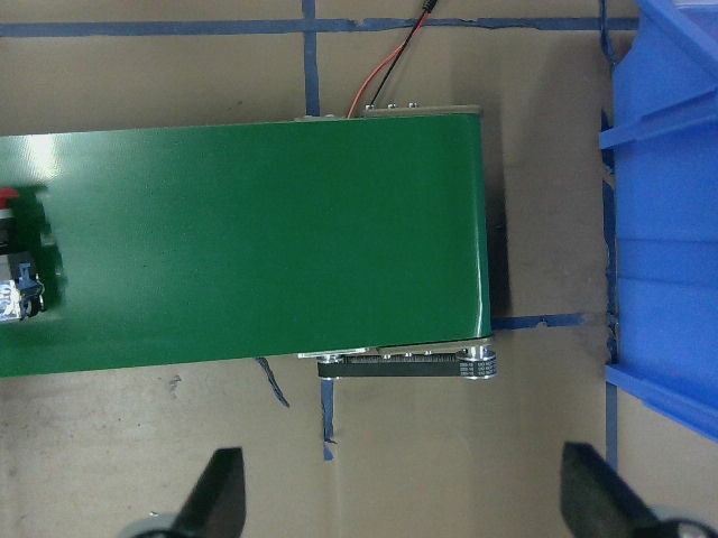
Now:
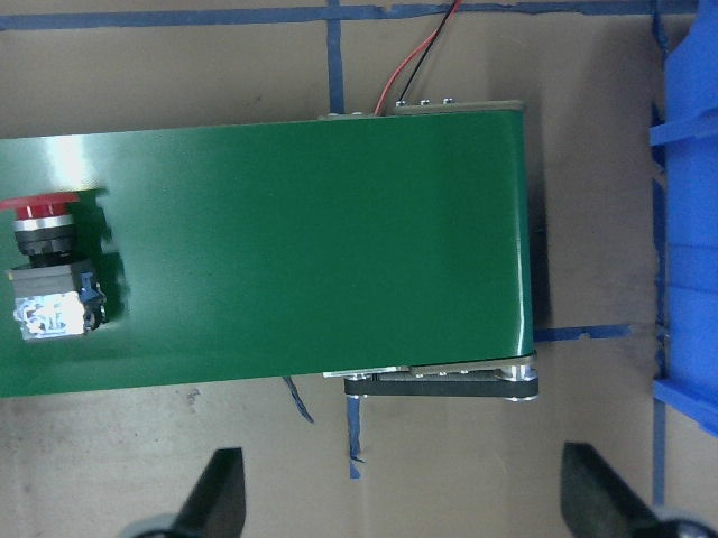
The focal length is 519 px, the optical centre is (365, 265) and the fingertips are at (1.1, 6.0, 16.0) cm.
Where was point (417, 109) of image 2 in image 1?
[385, 112]
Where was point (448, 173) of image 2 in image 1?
[412, 169]
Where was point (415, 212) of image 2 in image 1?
[382, 205]
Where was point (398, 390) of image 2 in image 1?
[368, 372]
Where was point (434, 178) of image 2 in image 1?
[400, 174]
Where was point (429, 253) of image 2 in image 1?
[394, 242]
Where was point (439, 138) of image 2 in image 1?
[405, 138]
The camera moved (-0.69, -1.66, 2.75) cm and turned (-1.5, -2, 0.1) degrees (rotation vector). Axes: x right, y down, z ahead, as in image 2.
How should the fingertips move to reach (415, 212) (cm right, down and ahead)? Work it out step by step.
Match in image 1: (382, 205)
Lens distortion: small
With the camera's turn undone = (382, 205) rotated by (1.5, 2, -0.1) degrees = (400, 191)
Parallax in y = 191 - 212 = -21 px
Pixels from centre = 191 - 265 = -74 px
Depth = (focal length * move down - pixels from centre * move ahead) / parallax = (519 * (-1.66) - (-74) * 2.75) / (-21) = (-861.54 - (-203.5)) / (-21) = -658.04 / (-21) = 31.3 cm
Right of the camera = (x - centre x) * depth / focal length = (415 - 365) * 31.3 / 519 = 3.0 cm
Down from the camera = (y - centre y) * depth / focal length = (212 - 265) * 31.3 / 519 = -3.2 cm
Offset = (right, down, depth) - fingertips = (3.0, -3.2, 31.3) - (1.1, 6.0, 16.0) = (1.9, -9.2, 15.3) cm
Between the fingers? no
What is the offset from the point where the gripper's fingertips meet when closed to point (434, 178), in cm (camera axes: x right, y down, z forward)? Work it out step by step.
Match in image 1: (400, 174)
Lens distortion: small, but the parallax is too slight for a reliable depth
Depth ≈ 31.2 cm
Right of the camera = (x - centre x) * depth / focal length = (434 - 365) * 31.2 / 519 = 4.1 cm
Down from the camera = (y - centre y) * depth / focal length = (178 - 265) * 31.2 / 519 = -5.2 cm
Offset = (right, down, depth) - fingertips = (4.1, -5.2, 31.2) - (1.1, 6.0, 16.0) = (3.0, -11.2, 15.2) cm
Between the fingers? no
